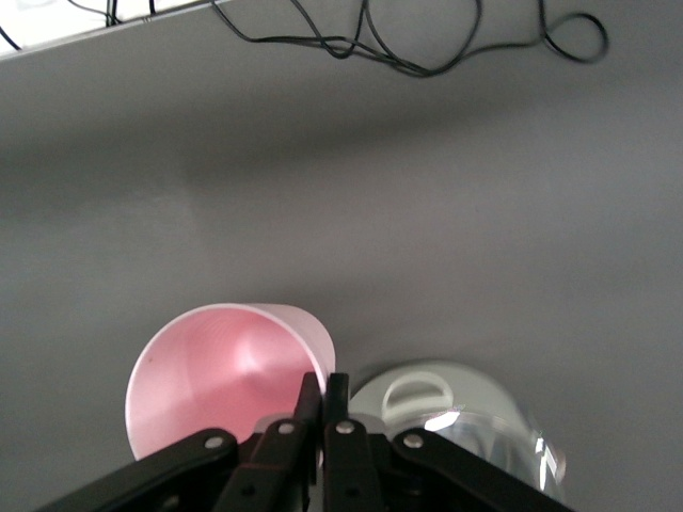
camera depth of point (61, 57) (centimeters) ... 48
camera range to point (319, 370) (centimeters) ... 14
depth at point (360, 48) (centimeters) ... 47
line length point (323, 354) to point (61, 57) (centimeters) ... 53
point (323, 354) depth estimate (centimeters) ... 16
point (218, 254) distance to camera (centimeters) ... 51
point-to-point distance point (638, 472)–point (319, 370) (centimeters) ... 62
